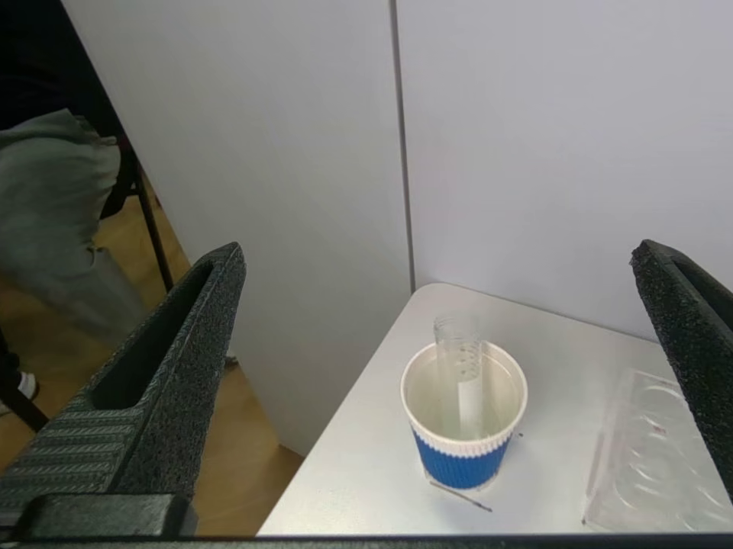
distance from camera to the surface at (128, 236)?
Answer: 216.8 centimeters.
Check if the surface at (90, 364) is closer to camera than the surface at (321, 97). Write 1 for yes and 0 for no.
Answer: 0
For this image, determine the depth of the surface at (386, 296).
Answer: 60.8 centimeters.
